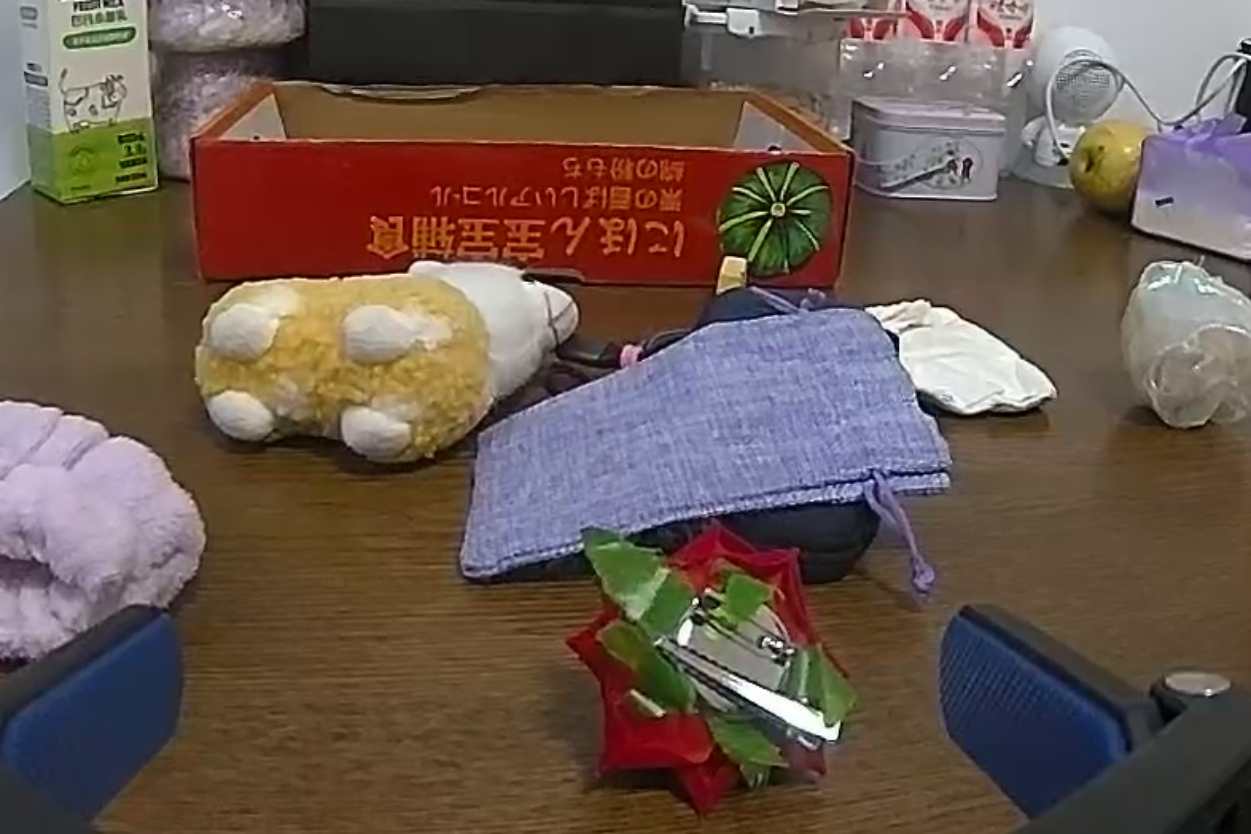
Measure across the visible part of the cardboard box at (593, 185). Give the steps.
Actual size ≈ 32.2 cm
Opposite edges: (194, 180), (848, 189)
Apparent size = sqrt((848 - 194)^2 + (189 - 180)^2) = 654 px
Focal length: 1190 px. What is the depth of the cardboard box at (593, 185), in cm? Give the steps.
Depth = focal length * actual size / apparent size = 1190 * 32.2 / 654 = 58.6 cm
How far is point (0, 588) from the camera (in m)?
0.26
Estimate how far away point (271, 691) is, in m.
0.27
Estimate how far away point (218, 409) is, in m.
0.39
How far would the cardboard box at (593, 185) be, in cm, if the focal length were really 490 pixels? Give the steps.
Depth = focal length * actual size / apparent size = 490 * 32.2 / 654 = 24.1 cm
